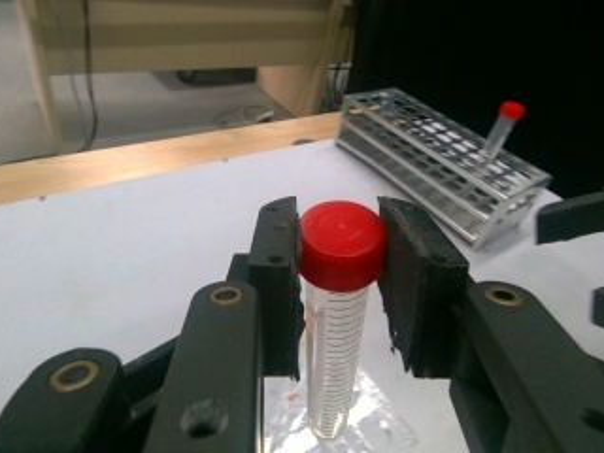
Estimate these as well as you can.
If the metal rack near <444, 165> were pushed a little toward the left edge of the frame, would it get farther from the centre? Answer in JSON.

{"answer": "no"}

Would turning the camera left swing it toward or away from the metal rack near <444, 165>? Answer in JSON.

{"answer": "away from"}

